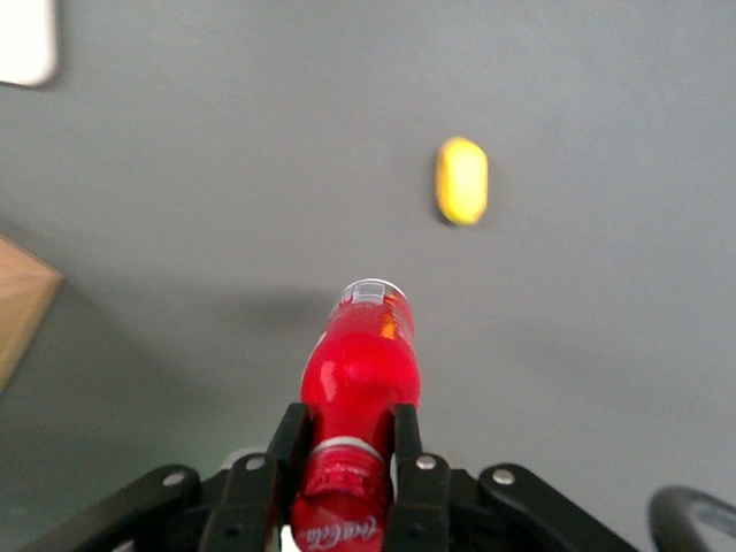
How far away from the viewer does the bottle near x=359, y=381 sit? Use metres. Looks like 0.145 m.
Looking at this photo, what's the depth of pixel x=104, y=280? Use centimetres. It's about 51.0 cm away.
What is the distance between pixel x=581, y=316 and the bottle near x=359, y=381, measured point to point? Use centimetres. It comes to 43.8 cm.
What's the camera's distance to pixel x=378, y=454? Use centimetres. The depth is 12.5 cm.
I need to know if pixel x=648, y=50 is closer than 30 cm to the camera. No.
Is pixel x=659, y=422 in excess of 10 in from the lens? Yes.
